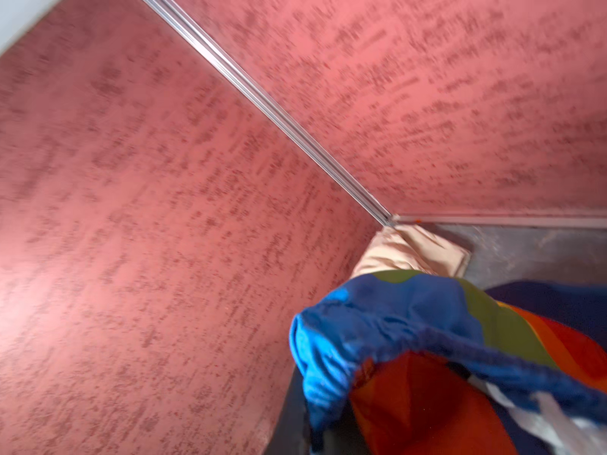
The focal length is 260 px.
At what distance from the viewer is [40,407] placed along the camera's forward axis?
520 mm

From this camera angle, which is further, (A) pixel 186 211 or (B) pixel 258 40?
(A) pixel 186 211

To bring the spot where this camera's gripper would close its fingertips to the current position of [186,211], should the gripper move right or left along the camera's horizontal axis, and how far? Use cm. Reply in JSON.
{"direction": "left", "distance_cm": 28.0}

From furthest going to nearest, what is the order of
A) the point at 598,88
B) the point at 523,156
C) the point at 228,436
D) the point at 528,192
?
1. the point at 228,436
2. the point at 528,192
3. the point at 523,156
4. the point at 598,88

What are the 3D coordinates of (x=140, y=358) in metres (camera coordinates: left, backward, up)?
(0.364, -0.594, -0.276)

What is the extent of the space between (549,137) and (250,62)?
59.8 cm

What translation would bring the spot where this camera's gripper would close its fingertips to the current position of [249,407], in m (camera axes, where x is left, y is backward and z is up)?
(0.148, -0.625, -0.414)

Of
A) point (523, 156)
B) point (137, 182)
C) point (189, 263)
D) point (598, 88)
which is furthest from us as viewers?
point (189, 263)

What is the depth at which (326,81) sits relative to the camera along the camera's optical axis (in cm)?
51.9

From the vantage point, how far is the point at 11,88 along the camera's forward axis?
47.4 centimetres

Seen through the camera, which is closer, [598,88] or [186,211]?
[598,88]

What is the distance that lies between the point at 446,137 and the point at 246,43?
45.6 centimetres

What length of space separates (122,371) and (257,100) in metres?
0.675

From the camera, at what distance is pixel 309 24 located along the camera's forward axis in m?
0.426

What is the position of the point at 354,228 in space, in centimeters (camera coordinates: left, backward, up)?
(-17.3, -86.7, -0.1)

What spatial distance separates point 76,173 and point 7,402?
0.416m

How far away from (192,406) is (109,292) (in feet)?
1.076

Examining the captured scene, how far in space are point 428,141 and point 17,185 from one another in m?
0.788

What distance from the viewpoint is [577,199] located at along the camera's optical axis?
439 millimetres

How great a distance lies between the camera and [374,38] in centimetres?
38.5

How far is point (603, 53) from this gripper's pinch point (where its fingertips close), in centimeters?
42.8

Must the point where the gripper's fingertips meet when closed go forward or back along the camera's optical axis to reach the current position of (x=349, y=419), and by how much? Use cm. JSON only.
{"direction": "back", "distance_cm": 2.8}

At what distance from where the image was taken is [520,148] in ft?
1.352

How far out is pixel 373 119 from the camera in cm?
53.9

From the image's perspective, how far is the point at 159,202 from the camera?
0.593m

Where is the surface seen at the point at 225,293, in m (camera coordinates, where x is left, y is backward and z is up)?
(0.202, -0.674, -0.160)

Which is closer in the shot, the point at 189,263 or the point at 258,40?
the point at 258,40
